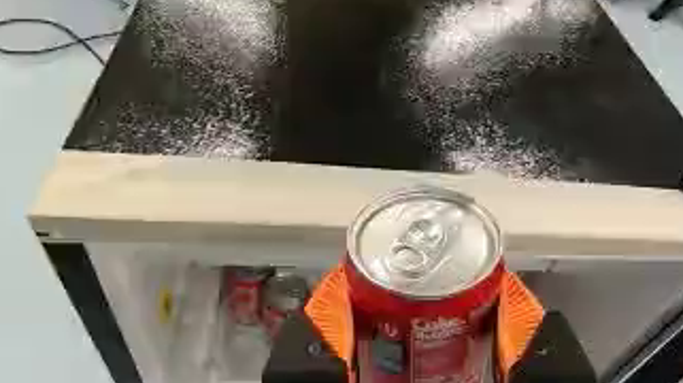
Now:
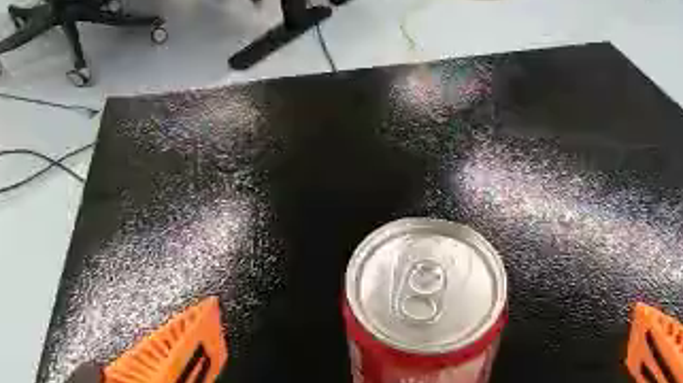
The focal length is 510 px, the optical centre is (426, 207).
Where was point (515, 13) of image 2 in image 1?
hidden
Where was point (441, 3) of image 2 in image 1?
out of view
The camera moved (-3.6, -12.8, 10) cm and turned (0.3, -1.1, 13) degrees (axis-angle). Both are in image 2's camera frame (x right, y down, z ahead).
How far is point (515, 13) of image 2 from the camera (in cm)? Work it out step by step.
In image 1: hidden, so can't triangulate
Estimated depth: about 240.7 cm
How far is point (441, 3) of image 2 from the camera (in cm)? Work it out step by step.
In image 1: out of view, so can't triangulate
Estimated depth: about 244.8 cm
